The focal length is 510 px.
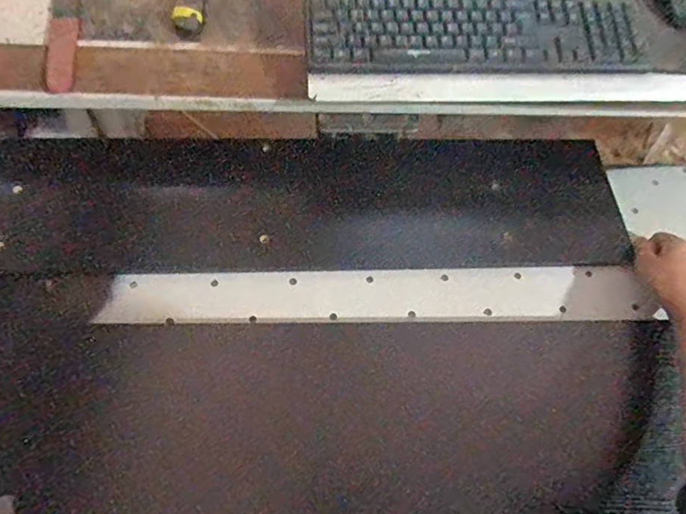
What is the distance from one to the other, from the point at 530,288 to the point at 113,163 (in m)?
0.592

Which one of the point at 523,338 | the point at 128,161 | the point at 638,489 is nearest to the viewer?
the point at 638,489

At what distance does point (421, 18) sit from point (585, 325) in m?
0.427

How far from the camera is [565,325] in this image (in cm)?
62.3

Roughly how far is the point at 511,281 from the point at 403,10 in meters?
0.373

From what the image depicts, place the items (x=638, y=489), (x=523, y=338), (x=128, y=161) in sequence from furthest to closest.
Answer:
(x=128, y=161) > (x=523, y=338) > (x=638, y=489)

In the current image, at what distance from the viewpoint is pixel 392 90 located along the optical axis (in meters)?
0.614

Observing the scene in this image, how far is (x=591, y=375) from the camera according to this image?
0.594m

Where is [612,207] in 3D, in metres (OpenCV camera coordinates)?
(0.374, -0.069, 0.697)

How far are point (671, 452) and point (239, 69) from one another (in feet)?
2.172

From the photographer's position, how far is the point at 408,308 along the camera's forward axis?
0.655m

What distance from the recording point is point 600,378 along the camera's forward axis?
1.931 ft

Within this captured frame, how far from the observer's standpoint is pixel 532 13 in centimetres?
62.3

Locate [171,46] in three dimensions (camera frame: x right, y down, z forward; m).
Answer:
(-0.225, -0.276, 0.656)

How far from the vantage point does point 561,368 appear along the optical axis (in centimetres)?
60.8

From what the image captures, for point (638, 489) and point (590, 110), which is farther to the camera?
point (590, 110)

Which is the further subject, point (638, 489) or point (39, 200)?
point (39, 200)

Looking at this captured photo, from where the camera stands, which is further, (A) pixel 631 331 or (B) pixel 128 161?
(B) pixel 128 161

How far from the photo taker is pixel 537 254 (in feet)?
2.274

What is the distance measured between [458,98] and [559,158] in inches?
7.76

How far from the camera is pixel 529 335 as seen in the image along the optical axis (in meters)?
0.627

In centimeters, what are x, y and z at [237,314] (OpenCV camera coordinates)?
(-13.1, 7.1, 62.9)

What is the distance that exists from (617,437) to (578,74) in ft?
1.421
